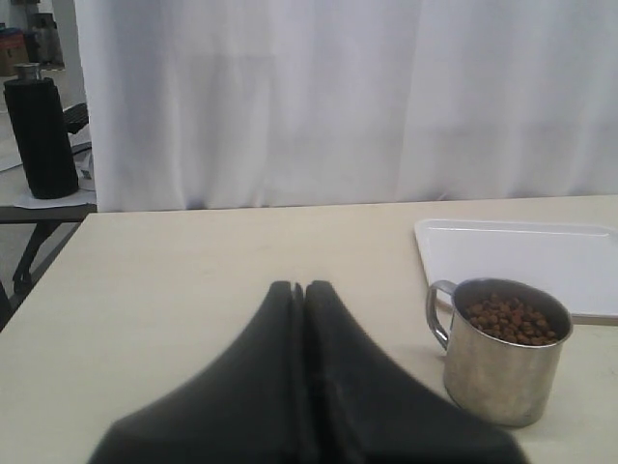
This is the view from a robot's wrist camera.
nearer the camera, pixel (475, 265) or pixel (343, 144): Pixel (475, 265).
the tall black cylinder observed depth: 708 millimeters.
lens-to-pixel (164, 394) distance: 378 millimeters.
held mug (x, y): Not in frame.
